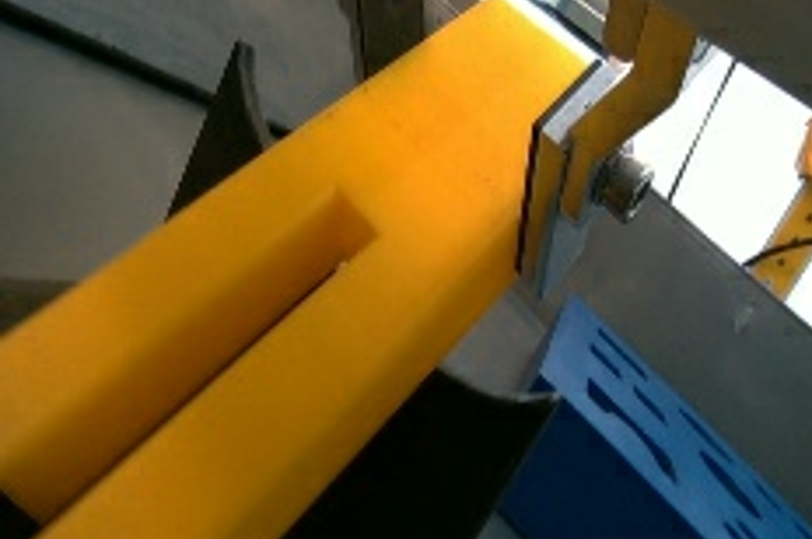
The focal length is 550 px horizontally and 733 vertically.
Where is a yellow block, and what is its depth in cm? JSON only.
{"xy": [418, 173], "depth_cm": 12.2}
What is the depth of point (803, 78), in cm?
6.2
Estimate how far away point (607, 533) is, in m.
0.226
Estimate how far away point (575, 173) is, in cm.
10.1
